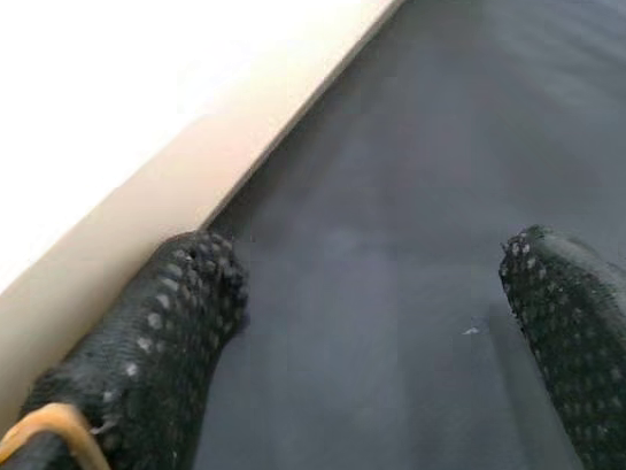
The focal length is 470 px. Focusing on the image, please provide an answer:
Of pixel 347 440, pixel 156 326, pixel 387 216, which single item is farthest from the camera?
pixel 387 216

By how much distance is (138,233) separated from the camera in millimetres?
81

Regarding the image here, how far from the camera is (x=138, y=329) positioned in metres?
0.062

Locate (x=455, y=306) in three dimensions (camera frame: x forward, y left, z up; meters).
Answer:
(0.108, -0.034, -0.017)

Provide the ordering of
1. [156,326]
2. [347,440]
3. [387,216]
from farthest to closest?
[387,216] → [347,440] → [156,326]

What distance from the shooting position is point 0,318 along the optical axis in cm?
6.6

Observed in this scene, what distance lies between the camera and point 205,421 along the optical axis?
0.089 meters

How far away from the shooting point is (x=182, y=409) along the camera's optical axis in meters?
0.069

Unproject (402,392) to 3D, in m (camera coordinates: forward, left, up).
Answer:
(0.095, -0.019, -0.033)

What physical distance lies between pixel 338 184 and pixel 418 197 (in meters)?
0.023

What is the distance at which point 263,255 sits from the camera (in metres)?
0.117

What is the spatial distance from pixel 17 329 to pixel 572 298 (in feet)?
0.277

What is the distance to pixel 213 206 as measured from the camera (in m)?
0.098

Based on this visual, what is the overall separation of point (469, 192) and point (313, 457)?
0.086 metres

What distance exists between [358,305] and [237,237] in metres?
0.036

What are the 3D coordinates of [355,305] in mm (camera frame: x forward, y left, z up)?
(109, -10, -17)

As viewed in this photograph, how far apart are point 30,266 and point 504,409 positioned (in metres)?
0.090

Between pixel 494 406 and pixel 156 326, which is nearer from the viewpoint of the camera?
pixel 156 326

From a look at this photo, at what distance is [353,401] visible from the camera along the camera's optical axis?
94 mm

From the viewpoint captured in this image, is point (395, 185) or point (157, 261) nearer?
point (157, 261)

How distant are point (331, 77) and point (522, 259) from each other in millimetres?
93

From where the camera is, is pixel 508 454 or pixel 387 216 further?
pixel 387 216

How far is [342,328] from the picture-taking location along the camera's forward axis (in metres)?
0.105
